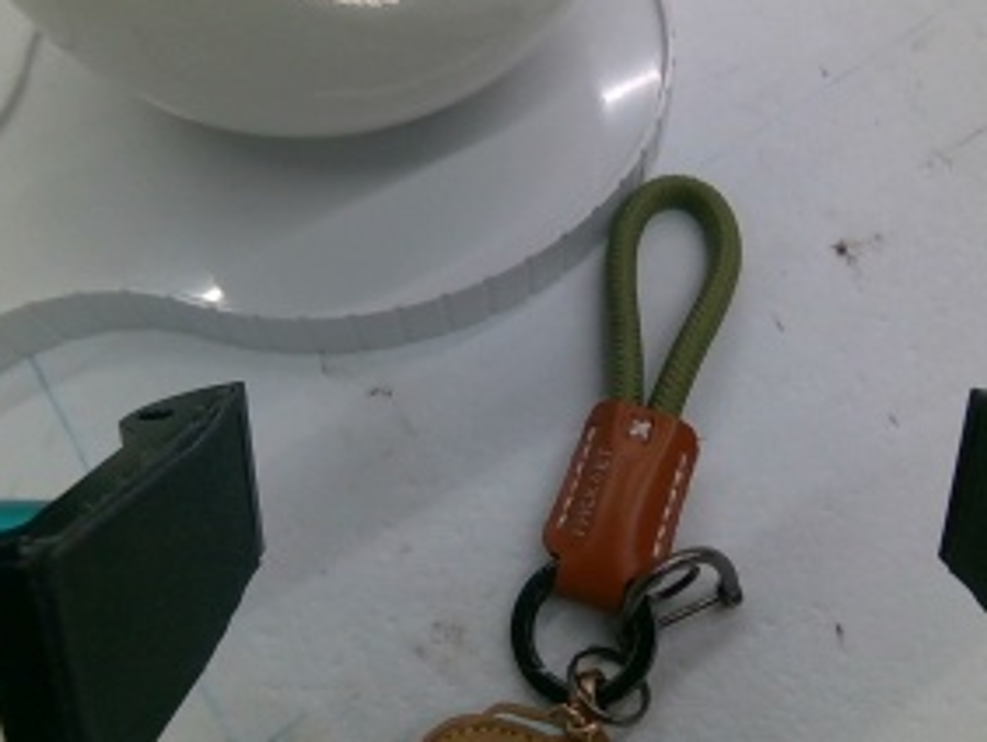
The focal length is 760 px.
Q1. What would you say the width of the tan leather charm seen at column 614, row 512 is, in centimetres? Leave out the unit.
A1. 2.2

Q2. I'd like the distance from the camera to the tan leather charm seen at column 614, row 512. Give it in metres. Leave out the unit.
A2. 0.144

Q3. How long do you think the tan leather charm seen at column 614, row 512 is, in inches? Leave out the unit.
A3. 1.5

